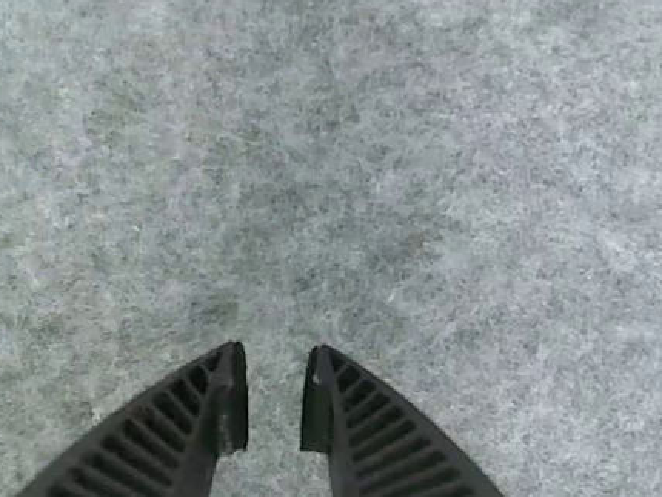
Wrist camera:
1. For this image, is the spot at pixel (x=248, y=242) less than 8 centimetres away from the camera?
no
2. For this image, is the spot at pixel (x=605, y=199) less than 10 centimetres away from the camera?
no
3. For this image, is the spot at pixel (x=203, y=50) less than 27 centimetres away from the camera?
yes
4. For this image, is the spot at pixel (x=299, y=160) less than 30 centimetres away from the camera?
yes
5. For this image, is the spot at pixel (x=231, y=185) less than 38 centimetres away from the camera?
yes
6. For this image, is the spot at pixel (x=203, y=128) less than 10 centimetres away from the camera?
no
